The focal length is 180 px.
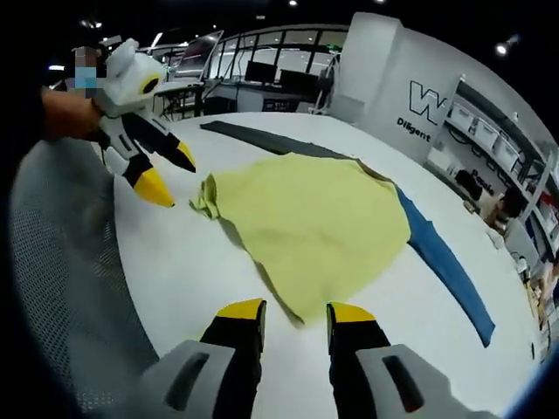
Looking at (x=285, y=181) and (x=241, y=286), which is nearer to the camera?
(x=241, y=286)

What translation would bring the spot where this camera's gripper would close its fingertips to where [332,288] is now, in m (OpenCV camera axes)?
(0.031, 0.015, 0.048)

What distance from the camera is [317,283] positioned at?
17.7 cm

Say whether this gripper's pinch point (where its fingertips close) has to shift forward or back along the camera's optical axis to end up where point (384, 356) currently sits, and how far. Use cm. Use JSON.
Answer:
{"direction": "back", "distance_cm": 8.2}

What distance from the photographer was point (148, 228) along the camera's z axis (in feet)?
0.57

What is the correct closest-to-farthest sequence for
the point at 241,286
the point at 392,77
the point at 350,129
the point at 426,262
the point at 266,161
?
the point at 241,286, the point at 426,262, the point at 266,161, the point at 350,129, the point at 392,77

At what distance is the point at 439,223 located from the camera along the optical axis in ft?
1.20

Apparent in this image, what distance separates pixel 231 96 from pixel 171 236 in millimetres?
2659

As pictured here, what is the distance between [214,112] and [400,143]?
262.4cm

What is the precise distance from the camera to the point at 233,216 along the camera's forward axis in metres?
0.21

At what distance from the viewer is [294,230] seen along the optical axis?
0.725 feet

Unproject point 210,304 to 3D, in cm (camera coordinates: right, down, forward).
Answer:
(-6.9, 7.4, 13.8)

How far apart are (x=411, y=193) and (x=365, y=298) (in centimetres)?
40.9

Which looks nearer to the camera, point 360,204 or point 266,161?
point 360,204

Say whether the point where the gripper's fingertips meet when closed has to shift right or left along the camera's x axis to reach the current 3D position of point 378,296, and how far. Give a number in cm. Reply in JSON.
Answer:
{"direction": "right", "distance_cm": 9.0}

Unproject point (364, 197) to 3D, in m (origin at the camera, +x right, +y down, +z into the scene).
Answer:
(0.134, -0.039, 0.313)

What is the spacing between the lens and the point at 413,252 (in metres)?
0.25

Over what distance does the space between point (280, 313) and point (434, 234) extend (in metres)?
0.36

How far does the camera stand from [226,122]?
20.10 inches

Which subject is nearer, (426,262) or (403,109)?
(426,262)

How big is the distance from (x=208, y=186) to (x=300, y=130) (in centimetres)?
47.4

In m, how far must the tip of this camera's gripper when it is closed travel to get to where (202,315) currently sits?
0.09

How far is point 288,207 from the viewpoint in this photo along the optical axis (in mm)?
244

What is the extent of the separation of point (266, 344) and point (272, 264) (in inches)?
3.13

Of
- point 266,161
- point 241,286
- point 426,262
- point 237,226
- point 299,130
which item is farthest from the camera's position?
point 299,130

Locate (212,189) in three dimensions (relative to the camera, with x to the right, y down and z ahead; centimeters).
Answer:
(-10.1, -3.8, 22.4)

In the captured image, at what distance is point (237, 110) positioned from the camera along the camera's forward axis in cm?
212.2
